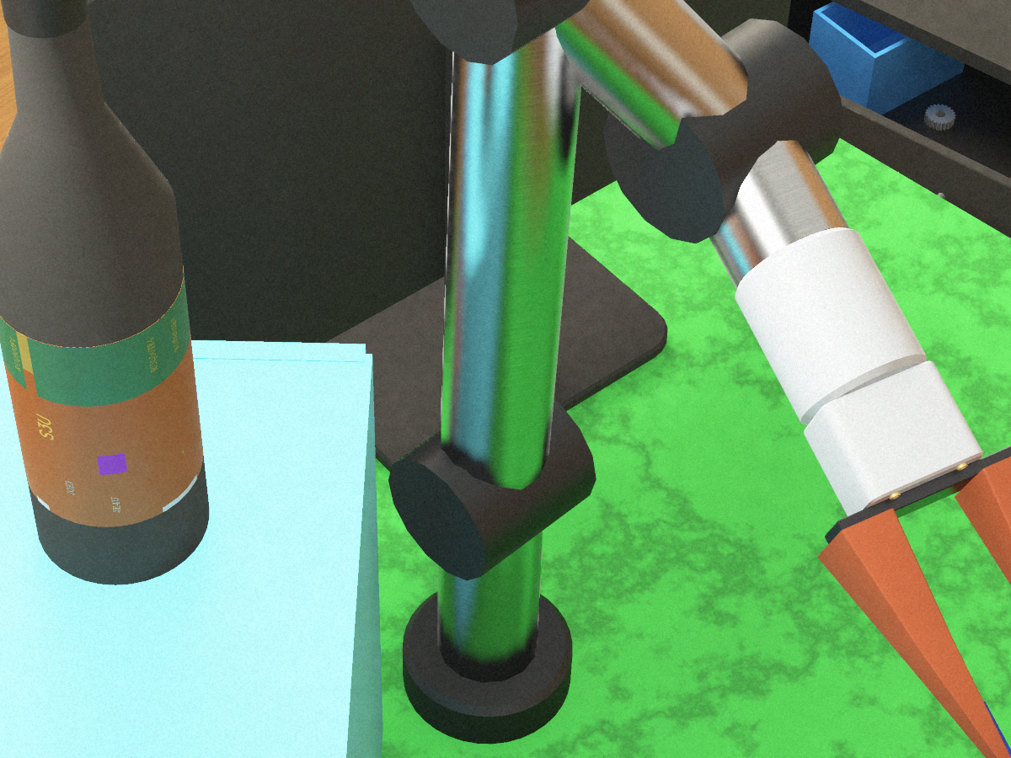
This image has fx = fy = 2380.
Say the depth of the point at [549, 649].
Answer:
135.1 centimeters
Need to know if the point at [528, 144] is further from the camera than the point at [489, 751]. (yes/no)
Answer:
No
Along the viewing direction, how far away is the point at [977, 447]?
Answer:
102.2 centimeters
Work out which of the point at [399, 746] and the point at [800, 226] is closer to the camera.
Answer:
The point at [800, 226]
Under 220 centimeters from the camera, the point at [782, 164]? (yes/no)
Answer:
Yes
